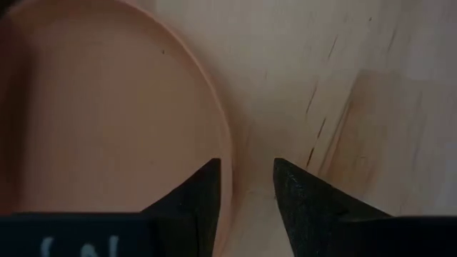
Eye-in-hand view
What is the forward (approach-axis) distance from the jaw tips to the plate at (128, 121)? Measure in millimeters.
26
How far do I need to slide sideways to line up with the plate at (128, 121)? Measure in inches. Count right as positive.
-2.6
